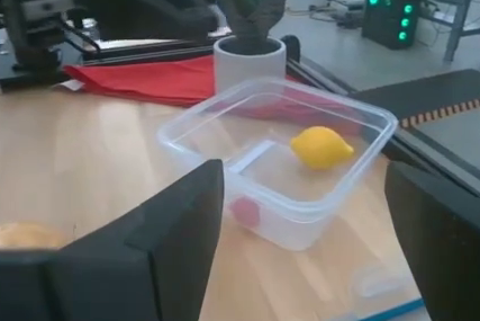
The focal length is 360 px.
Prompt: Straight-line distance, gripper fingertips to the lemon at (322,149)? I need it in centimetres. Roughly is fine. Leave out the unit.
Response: 25

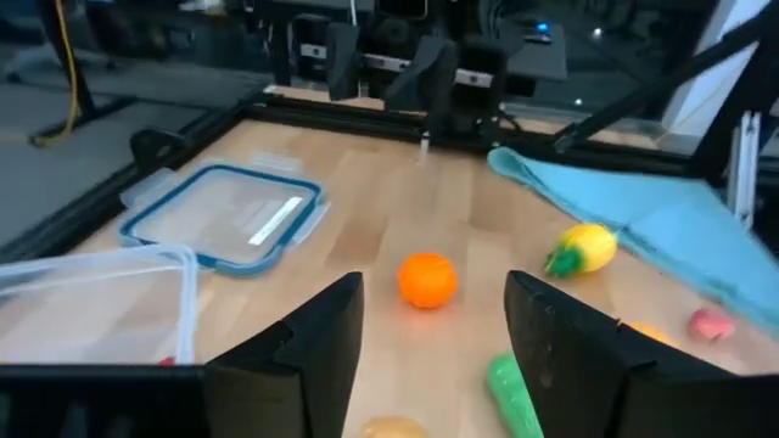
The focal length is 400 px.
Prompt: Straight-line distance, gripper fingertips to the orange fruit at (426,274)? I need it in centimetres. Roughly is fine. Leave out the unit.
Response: 23

